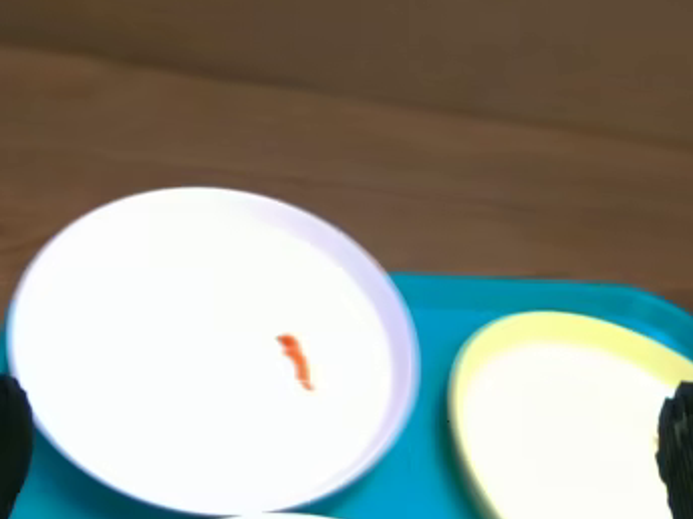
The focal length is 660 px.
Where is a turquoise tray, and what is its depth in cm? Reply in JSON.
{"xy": [407, 499], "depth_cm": 28.1}
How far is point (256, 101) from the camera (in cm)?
57.4
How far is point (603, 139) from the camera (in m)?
0.677
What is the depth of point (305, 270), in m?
0.360
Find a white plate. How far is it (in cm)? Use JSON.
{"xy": [166, 290], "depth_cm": 33.4}
